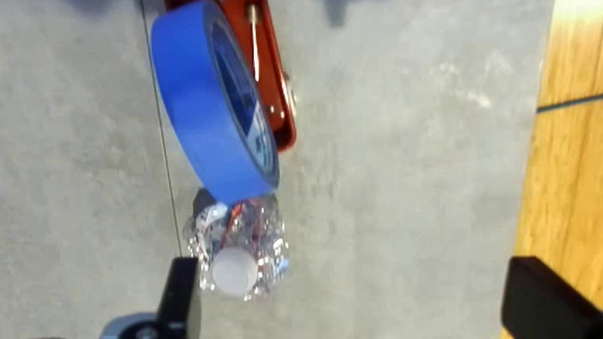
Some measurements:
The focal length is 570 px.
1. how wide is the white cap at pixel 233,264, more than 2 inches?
nope
